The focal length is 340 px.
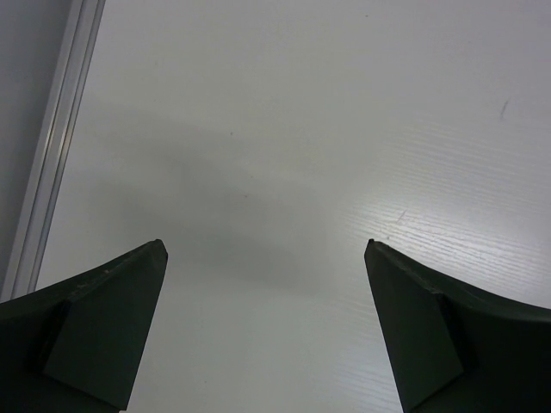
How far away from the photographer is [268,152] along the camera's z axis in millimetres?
273

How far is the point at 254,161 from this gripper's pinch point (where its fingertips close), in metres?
0.14

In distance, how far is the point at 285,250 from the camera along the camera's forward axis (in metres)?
0.27

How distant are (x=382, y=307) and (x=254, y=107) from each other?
0.20 metres

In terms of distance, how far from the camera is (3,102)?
29.7 cm

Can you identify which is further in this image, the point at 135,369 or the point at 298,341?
the point at 298,341

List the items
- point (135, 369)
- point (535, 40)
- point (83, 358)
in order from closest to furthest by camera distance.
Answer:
point (83, 358) → point (135, 369) → point (535, 40)

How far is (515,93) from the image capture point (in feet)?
0.84

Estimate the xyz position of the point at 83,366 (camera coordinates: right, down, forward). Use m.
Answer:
(-0.051, 0.042, 0.088)

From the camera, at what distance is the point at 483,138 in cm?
25.8

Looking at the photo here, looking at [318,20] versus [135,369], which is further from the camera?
[318,20]

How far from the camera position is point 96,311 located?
95 mm

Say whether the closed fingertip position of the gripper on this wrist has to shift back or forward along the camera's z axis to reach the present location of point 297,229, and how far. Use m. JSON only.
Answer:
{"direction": "forward", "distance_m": 0.122}

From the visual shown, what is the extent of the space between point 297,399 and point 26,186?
30.2 cm

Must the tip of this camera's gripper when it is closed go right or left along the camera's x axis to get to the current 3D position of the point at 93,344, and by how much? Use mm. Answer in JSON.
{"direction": "left", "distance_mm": 45}

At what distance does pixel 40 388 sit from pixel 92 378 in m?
0.02

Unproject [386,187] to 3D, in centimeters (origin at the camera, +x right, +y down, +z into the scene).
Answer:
(8.4, -1.6, 26.5)

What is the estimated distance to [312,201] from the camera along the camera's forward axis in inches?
10.63

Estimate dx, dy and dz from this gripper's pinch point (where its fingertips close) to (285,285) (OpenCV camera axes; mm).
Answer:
(12, 45, 124)

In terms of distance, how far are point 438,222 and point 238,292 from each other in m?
0.17

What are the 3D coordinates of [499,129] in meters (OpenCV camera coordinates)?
(0.170, -0.060, 0.257)

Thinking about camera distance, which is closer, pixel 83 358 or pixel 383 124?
pixel 83 358

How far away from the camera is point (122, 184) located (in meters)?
0.28

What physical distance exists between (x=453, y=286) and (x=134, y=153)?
26.4 centimetres

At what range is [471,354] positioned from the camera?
0.07 m

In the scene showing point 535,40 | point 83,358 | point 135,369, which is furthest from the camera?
point 535,40

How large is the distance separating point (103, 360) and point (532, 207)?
295mm
